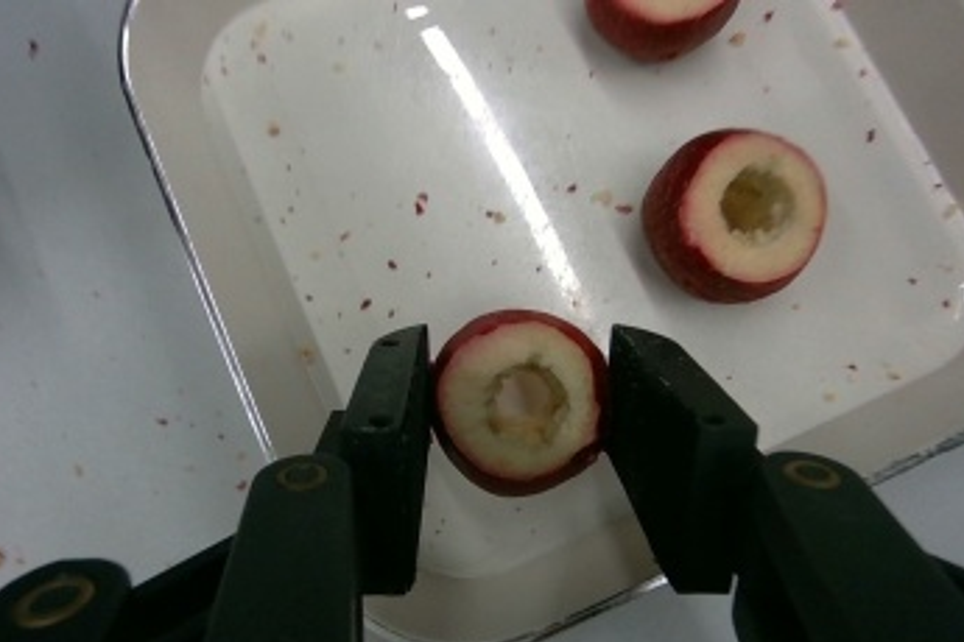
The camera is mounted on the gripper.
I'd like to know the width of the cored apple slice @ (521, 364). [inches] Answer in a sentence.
The cored apple slice @ (521, 364) is roughly 0.9in across.
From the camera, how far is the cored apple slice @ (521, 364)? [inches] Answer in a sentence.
From the lens, the cored apple slice @ (521, 364) is about 3.2in away.
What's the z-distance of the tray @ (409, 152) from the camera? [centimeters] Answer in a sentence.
Looking through the camera, the tray @ (409, 152) is about 12.9cm away.
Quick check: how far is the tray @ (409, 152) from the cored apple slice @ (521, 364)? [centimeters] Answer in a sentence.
distance from the tray @ (409, 152) to the cored apple slice @ (521, 364) is roughly 6.6cm
